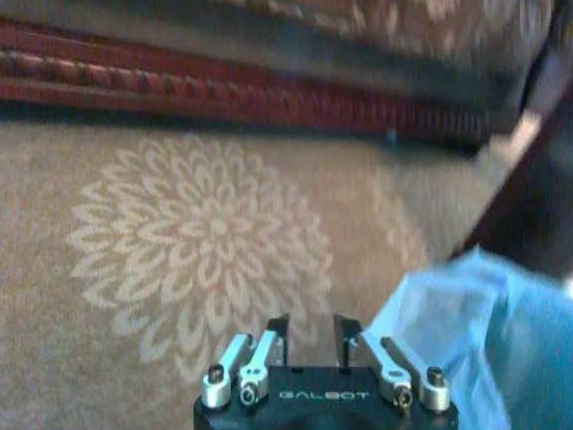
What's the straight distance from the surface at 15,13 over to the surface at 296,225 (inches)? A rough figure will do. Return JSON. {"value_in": 19}
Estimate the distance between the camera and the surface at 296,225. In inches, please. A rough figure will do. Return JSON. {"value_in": 26}
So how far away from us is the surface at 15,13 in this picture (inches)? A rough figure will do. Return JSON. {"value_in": 18}
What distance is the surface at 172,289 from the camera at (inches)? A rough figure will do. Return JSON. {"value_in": 19}
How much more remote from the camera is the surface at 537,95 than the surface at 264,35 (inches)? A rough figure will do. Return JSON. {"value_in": 22}
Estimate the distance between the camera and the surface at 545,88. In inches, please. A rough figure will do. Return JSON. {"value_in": 46}
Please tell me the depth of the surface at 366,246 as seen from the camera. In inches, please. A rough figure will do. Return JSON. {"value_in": 28}
